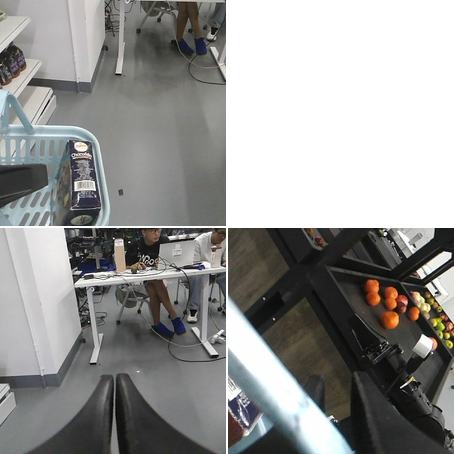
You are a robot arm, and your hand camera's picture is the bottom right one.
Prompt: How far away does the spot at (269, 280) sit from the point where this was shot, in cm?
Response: 131

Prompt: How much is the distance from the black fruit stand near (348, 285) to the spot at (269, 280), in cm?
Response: 39

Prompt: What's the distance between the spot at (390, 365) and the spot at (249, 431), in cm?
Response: 37

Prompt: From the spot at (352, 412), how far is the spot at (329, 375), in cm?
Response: 111

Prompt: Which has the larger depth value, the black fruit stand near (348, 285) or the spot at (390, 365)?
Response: black fruit stand near (348, 285)

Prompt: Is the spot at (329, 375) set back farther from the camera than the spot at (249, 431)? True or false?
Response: True.

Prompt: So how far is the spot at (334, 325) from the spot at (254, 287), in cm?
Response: 50

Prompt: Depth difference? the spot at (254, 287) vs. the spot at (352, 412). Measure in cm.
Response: 125

